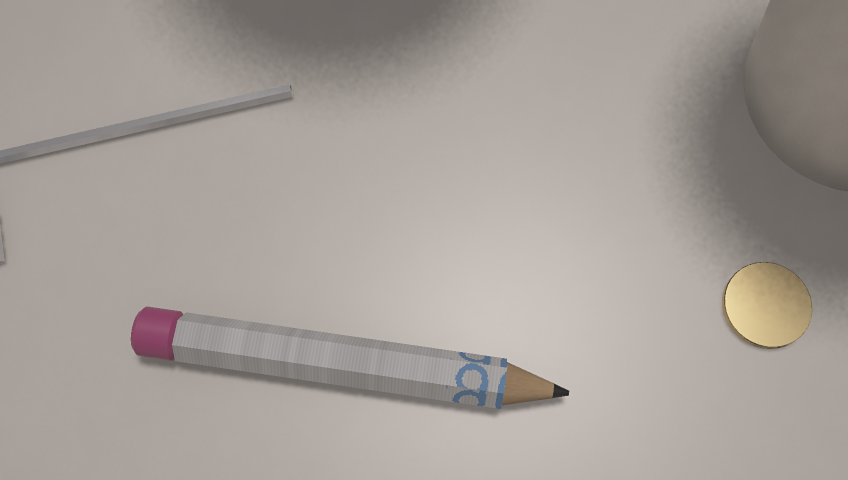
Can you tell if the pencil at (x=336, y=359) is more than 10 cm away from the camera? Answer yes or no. Yes
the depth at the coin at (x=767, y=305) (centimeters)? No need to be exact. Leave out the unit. 20
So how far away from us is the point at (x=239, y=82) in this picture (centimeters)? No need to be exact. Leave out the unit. 22
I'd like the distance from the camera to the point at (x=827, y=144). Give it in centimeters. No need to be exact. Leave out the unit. 19
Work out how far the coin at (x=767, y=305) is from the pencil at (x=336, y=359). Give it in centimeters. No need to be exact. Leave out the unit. 9
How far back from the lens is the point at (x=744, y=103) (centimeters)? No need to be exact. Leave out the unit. 21
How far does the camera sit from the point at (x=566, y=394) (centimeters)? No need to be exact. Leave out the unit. 19
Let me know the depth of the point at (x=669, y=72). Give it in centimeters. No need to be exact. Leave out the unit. 22
